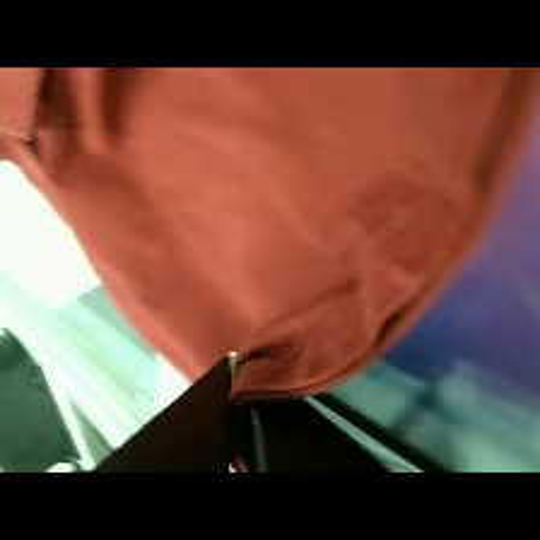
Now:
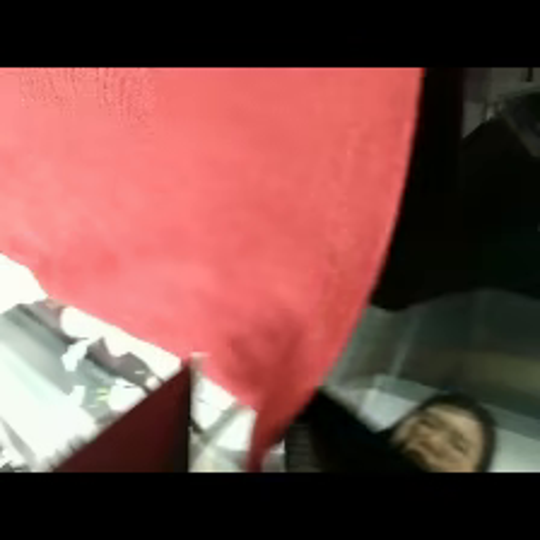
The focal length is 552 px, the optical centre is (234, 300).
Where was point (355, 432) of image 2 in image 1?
on the gripper
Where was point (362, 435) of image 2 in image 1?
on the gripper
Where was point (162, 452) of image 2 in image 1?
on the gripper
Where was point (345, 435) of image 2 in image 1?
on the gripper
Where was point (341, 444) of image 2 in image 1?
on the gripper
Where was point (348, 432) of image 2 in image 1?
on the gripper
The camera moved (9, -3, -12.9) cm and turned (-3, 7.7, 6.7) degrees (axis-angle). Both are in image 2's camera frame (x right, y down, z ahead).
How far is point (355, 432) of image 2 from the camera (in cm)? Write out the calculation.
Match in image 1: it moves with the camera, so can't triangulate
Estimated depth ≈ 11.8 cm
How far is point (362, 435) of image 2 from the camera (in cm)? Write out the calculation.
Match in image 1: it moves with the camera, so can't triangulate
Estimated depth ≈ 11.7 cm
